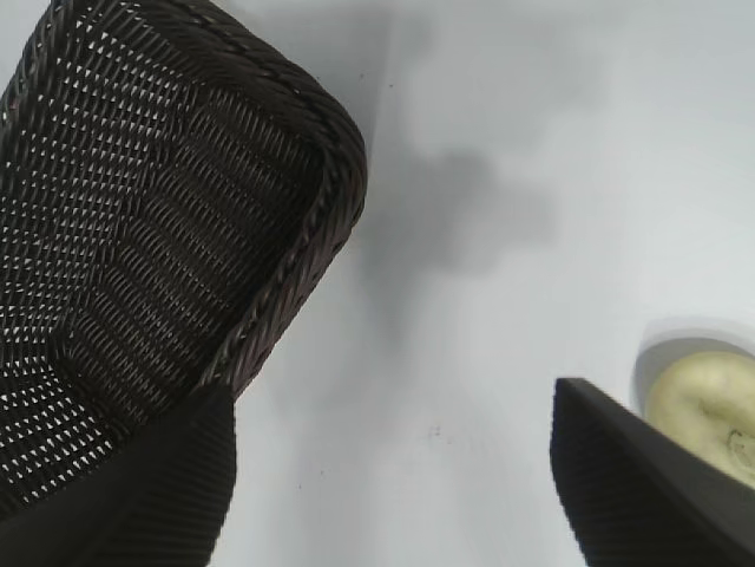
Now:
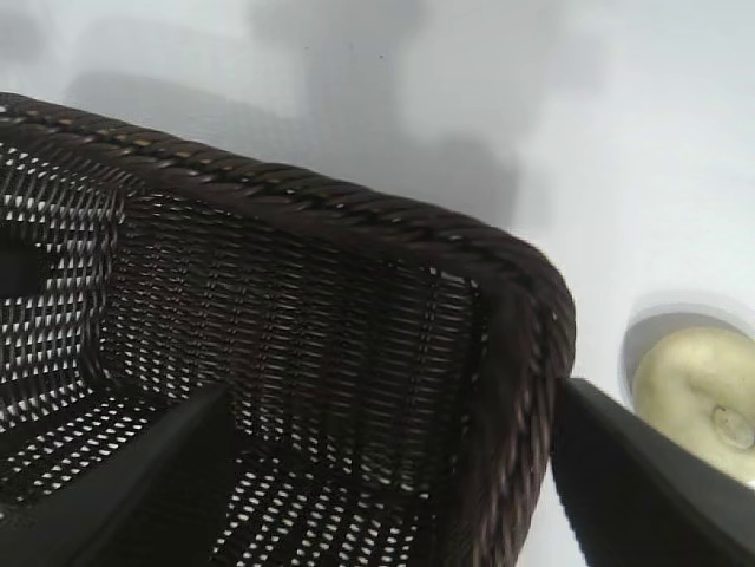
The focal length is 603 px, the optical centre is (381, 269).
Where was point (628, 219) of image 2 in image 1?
[638, 240]
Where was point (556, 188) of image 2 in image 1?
[565, 210]
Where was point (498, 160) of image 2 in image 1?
[507, 181]
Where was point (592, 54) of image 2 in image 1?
[601, 78]
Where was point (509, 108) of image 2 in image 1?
[518, 130]
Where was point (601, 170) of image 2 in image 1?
[610, 192]
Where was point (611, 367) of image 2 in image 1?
[623, 390]
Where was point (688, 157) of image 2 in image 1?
[698, 180]
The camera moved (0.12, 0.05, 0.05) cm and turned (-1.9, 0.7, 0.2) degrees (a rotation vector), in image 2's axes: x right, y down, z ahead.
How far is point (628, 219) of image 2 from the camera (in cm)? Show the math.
Match in image 1: (638, 240)
Lens distortion: small
Without the rotation = (638, 240) rotated by (1.9, -0.7, -0.2) degrees = (630, 219)
Shift in x = 630 - 628 = 2 px, too small to triangulate
Estimated depth ≈ 28.4 cm
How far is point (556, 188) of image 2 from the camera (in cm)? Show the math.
Match in image 1: (565, 210)
Lens distortion: small
Without the rotation = (565, 210) rotated by (1.9, -0.7, -0.2) degrees = (557, 189)
Shift in x = 557 - 556 = 1 px, too small to triangulate
Estimated depth ≈ 29.5 cm
